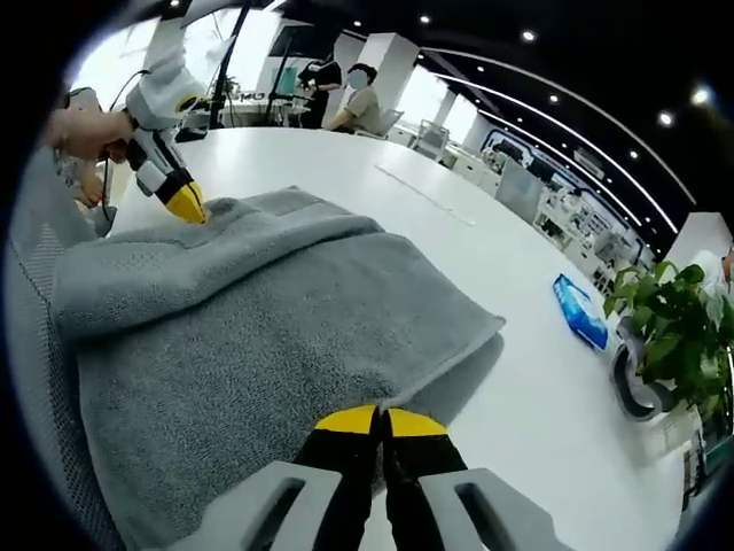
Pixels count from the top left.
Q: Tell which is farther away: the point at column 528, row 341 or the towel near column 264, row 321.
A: The point at column 528, row 341
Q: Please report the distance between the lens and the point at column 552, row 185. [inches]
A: 154.6 in
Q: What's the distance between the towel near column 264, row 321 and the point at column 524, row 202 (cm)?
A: 180.6 cm
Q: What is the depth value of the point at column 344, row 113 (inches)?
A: 61.8 in
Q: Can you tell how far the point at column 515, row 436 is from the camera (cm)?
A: 14.3 cm
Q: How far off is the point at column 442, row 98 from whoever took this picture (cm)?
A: 389.0 cm
